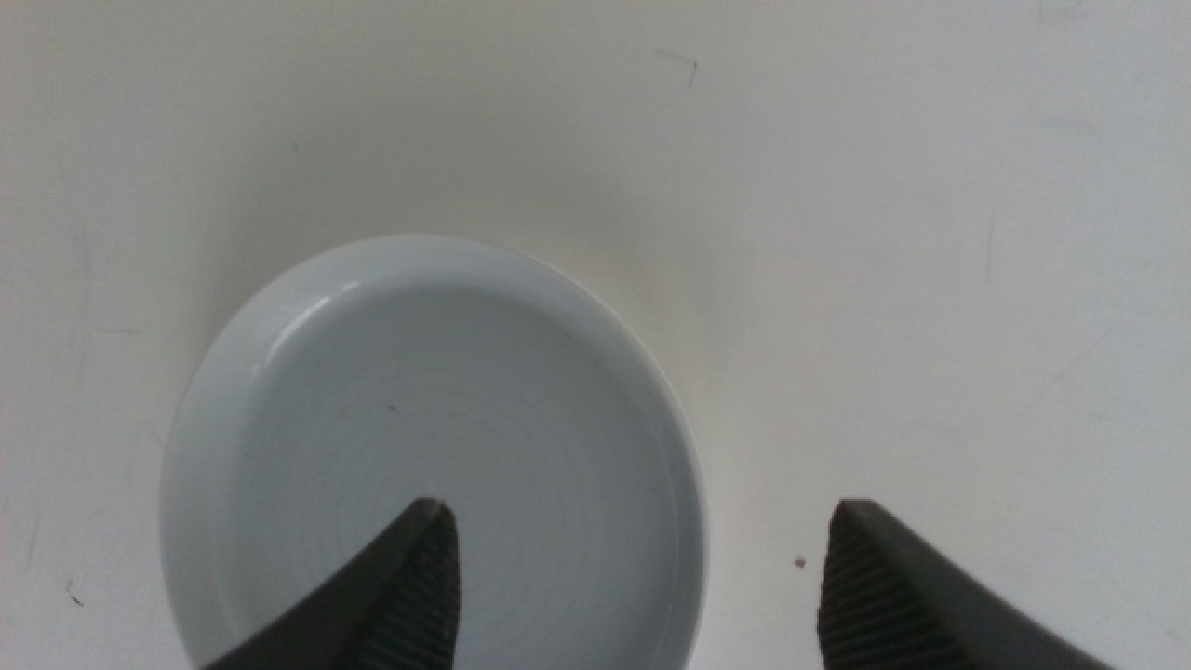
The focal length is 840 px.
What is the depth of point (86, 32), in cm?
31.9
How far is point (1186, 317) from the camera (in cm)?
23.6
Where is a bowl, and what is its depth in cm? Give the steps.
Pixel: (440, 464)
Endpoints: (164, 453), (691, 453)
Apparent size = 691 - 164 = 527 px
Actual size: about 16.5 cm
Depth = focal length * actual size / apparent size = 840 * 16.5 / 527 = 26.3 cm
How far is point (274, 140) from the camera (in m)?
0.301
